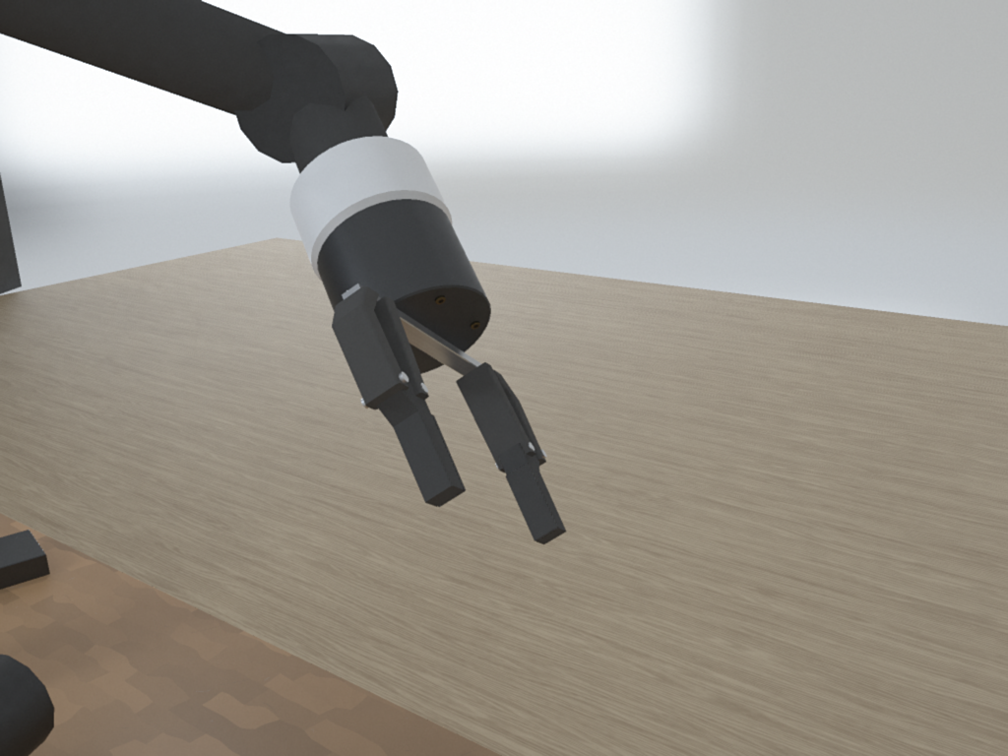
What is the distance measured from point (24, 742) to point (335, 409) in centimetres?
297.0

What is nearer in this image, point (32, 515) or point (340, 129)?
point (340, 129)

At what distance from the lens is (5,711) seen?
556 millimetres

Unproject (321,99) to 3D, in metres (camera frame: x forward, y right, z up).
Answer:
(0.505, -0.093, 0.142)

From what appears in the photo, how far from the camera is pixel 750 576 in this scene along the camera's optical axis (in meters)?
2.312

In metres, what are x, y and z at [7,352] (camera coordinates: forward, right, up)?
(4.360, -2.192, 0.111)

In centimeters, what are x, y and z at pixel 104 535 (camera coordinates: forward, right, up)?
(262.4, -106.0, -42.0)

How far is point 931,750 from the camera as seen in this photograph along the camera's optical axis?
172.5 cm

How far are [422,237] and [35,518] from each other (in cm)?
265.3

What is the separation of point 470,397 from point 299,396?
128.11 inches

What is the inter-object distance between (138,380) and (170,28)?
366.3 centimetres

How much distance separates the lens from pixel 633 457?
3.010 metres

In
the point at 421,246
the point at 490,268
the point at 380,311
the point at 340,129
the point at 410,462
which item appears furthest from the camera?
the point at 490,268

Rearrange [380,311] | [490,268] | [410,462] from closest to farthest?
[410,462] → [380,311] → [490,268]

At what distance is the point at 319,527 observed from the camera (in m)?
2.631

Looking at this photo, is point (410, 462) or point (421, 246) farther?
point (421, 246)

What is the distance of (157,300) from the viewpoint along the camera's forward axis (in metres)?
5.229

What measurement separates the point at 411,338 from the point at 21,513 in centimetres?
269.9

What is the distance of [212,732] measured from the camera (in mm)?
762

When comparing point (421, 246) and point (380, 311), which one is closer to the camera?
point (380, 311)

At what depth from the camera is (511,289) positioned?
5.193 meters

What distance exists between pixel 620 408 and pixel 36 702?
2.932 m

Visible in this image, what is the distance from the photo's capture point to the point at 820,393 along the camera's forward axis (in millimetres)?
3502
